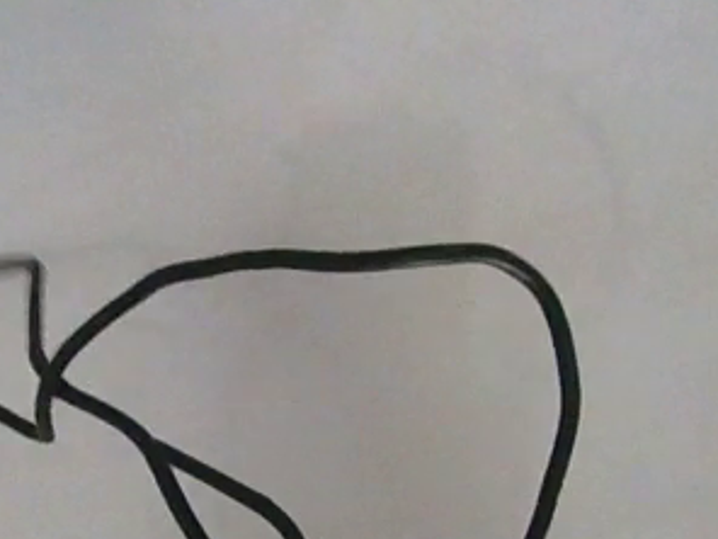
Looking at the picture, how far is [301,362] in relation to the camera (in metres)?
0.146

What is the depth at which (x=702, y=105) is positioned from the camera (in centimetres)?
14.3

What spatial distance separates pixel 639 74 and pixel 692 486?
61 mm

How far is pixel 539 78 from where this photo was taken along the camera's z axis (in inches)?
5.62

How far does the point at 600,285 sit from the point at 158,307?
66mm

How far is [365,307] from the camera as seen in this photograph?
14.5 centimetres

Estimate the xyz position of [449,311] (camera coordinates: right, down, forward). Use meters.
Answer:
(0.013, 0.007, 0.145)

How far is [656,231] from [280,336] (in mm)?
57

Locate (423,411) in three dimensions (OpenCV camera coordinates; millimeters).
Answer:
(10, 22, 146)

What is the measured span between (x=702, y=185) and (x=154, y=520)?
97mm

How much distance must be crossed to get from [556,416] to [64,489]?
0.257ft

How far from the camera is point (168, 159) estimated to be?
0.144m

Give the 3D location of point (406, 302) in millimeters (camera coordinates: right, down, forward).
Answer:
(7, 5, 145)

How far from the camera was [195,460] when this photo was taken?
0.148m

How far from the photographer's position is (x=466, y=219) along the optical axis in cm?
14.4

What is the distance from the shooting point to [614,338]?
145mm

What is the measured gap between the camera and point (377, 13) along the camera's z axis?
14.2 centimetres
